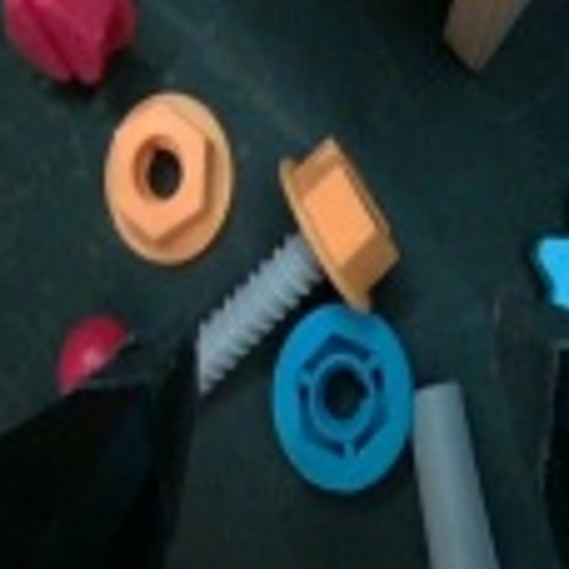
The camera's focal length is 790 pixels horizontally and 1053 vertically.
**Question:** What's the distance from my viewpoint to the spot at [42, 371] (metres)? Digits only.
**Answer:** 0.176

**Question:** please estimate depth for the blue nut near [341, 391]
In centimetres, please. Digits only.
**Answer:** 17.2

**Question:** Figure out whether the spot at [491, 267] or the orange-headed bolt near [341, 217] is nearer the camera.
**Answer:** orange-headed bolt near [341, 217]

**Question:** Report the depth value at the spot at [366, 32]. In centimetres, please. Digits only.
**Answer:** 17.5

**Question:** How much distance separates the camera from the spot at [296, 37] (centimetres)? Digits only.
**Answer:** 17.5

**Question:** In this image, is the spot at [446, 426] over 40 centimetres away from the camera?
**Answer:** No

